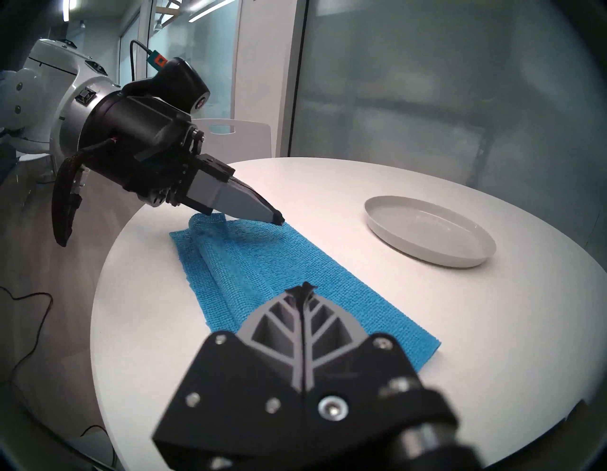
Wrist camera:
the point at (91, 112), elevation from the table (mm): 125
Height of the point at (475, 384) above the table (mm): 0
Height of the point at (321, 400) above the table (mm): 76
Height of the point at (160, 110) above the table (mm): 124
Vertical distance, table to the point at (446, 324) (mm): 0
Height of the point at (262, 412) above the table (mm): 73
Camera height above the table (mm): 134
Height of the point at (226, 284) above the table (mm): 16
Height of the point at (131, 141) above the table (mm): 103
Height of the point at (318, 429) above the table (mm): 76
